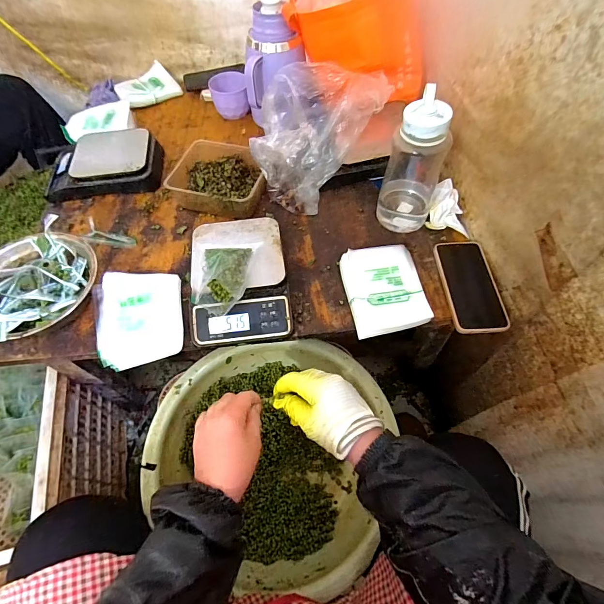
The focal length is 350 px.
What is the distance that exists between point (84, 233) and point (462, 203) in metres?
0.705

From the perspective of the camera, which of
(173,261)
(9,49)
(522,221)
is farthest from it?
(9,49)

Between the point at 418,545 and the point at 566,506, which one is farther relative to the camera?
the point at 566,506

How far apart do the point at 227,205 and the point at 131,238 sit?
18.6 centimetres

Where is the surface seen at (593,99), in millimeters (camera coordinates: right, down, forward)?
(304, -211, 360)

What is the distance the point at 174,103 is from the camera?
0.864m

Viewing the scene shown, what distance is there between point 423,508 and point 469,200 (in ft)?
1.682

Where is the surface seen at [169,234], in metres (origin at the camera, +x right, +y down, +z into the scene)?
(-0.246, -0.125, 0.642)

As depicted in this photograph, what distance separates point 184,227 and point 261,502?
1.671 ft

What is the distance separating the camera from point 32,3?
30.46 inches

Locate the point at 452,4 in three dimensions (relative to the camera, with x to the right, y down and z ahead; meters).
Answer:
(0.253, -0.500, 0.580)

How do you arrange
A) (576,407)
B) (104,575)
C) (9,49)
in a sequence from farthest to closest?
1. (9,49)
2. (576,407)
3. (104,575)

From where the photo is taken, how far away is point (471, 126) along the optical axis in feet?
1.902

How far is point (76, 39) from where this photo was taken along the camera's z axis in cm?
83.4

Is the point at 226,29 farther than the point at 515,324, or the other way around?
the point at 226,29

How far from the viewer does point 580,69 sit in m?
0.371

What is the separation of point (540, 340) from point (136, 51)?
3.549 feet

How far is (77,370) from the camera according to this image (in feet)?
2.130

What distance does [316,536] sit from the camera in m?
0.553

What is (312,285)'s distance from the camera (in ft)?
1.896

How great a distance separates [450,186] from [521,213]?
0.169 meters

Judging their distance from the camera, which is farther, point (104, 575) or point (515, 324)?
point (515, 324)

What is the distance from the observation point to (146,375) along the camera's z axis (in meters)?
0.906
